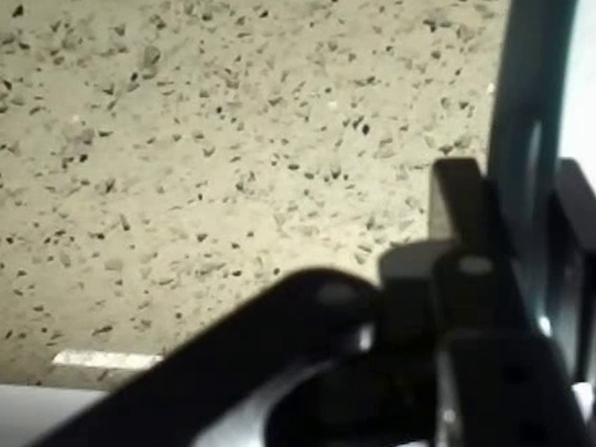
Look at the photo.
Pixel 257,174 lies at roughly 32.5 cm from the camera.
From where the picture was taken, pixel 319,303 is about 11.9 cm away.
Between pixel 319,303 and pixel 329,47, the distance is 20.4 cm.
